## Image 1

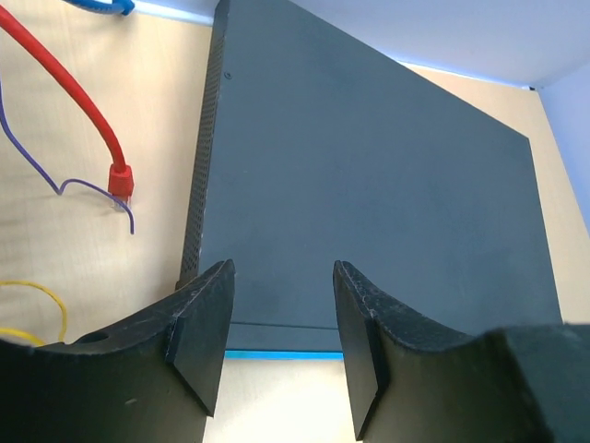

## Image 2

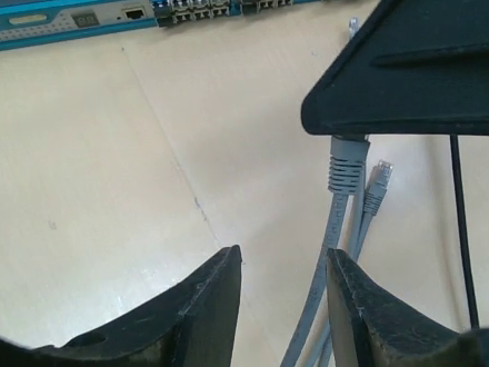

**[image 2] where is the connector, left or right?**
Right.

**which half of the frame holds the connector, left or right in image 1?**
Left.

